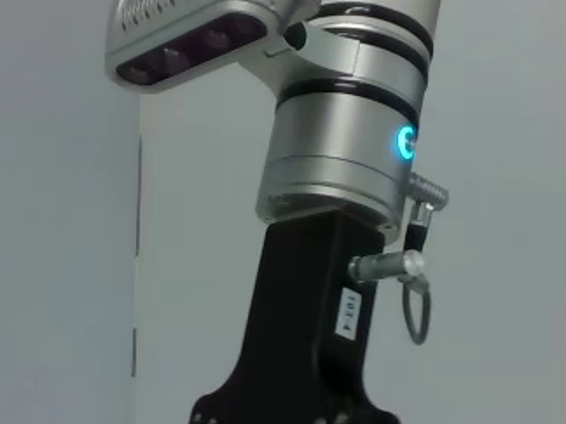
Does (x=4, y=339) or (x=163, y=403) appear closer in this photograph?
(x=4, y=339)

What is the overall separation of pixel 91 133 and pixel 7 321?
7.88 inches

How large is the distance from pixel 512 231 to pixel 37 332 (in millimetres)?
397

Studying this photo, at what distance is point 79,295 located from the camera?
860 millimetres

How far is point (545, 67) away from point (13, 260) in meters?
0.465

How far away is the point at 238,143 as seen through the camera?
95.9cm

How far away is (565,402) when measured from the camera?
0.881 metres

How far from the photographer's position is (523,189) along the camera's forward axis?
90.2 cm

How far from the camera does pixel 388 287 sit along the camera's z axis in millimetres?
921

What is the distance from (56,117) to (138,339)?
0.243 meters

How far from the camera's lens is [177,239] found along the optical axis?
0.966 meters

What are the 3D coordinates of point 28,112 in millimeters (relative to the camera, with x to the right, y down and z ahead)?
(-189, -74, 782)

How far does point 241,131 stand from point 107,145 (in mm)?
124

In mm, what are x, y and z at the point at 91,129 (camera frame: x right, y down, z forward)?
(-160, -69, 883)

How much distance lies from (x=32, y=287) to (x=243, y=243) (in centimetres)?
22.6

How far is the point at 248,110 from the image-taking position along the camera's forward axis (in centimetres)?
95.8

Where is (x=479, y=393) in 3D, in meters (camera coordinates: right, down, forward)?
(0.161, 0.150, 0.895)

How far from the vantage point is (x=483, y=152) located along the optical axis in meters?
0.910

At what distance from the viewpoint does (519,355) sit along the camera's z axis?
0.891m

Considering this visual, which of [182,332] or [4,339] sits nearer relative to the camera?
[4,339]
